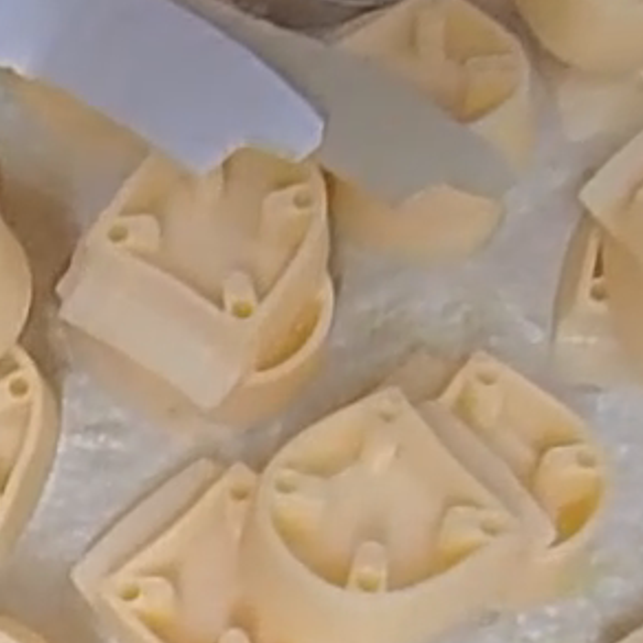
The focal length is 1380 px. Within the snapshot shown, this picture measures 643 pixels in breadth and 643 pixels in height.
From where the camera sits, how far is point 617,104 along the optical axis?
40.3 centimetres

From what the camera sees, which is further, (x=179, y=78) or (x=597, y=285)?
(x=597, y=285)

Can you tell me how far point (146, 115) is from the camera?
1.019 feet

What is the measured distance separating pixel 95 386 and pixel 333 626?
10.2 centimetres

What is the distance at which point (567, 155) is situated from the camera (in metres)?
0.398

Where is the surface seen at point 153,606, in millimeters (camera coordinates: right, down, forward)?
(-36, 62, 294)

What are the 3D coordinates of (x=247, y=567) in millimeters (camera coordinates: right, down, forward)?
(-16, 53, 293)

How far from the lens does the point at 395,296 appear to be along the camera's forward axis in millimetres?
375

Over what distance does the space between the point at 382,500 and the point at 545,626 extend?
6.9 cm

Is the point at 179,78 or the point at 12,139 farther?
the point at 12,139

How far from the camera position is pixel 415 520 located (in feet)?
0.968

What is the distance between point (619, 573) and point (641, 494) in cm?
2.3

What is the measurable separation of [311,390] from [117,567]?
81 millimetres

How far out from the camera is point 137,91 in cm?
31.4

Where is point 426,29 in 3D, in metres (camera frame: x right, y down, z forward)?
(0.025, -0.071, 0.348)

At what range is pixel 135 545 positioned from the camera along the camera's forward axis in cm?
30.9

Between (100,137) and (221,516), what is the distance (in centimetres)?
12.3

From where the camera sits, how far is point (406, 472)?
0.976 feet

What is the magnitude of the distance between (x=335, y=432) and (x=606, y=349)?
0.102m

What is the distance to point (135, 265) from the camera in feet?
1.030
